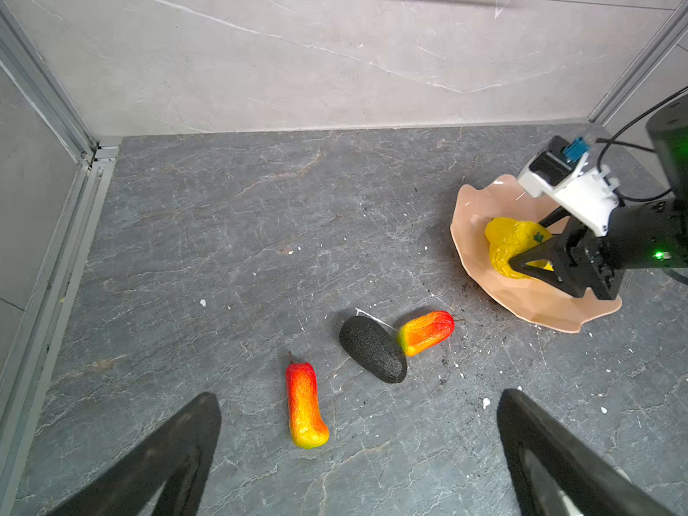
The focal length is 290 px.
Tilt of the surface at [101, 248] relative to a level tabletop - 0°
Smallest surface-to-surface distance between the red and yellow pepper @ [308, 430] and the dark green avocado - 4.2 centimetres
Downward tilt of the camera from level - 57°
